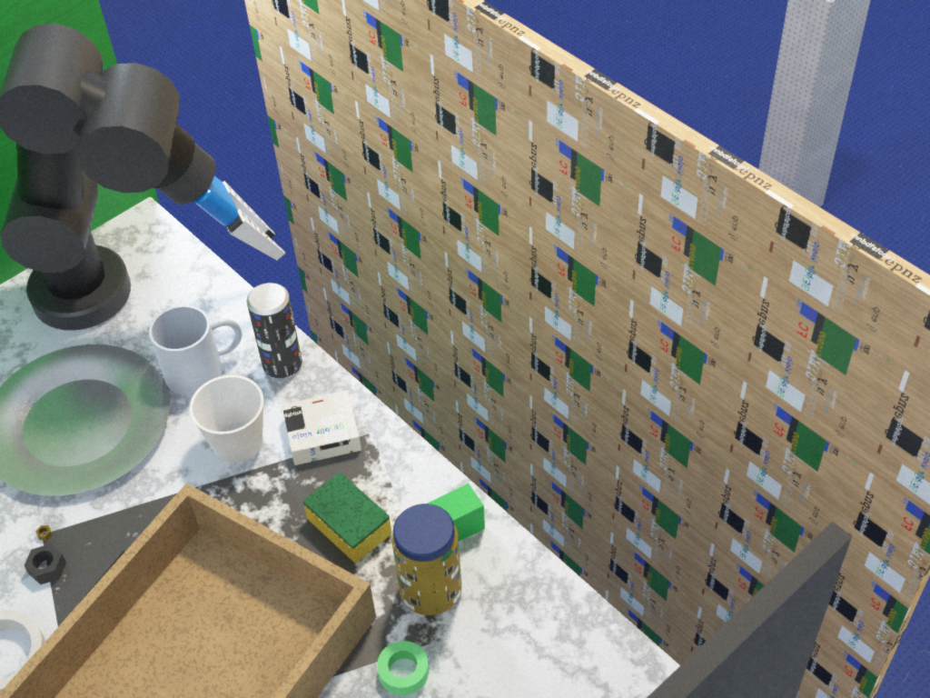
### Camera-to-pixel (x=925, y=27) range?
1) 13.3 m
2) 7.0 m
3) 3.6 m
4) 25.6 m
3

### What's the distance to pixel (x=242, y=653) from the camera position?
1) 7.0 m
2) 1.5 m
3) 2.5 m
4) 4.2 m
2

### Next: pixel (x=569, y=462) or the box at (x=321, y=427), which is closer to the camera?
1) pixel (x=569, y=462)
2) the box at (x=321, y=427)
2

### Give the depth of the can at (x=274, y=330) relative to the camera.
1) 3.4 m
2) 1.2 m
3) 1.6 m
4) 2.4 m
3

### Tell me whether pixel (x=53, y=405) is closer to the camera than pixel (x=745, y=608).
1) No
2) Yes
1

